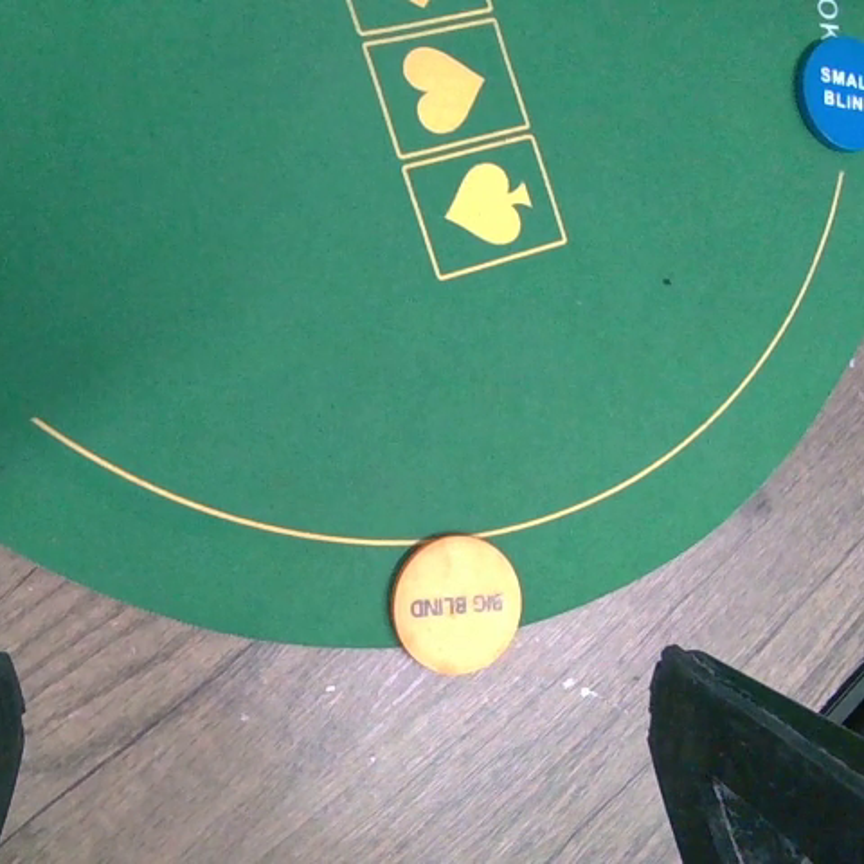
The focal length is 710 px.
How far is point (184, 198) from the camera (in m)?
0.232
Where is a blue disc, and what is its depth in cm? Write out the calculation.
Position in the image: (846, 85)
Edges: (846, 38), (846, 150)
Span in the image = 150 - 38 = 112 px
Physical span: about 4.9 cm
Depth = focal length * physical span / span in the image = 710 * 4.9 / 112 = 31.1 cm
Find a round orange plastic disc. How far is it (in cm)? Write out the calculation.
Position in the image: (458, 602)
Edges: (457, 535), (457, 674)
Span in the image = 674 - 535 = 139 px
Physical span: about 4.8 cm
Depth = focal length * physical span / span in the image = 710 * 4.8 / 139 = 24.5 cm
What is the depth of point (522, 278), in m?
0.262
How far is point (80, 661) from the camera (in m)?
0.222
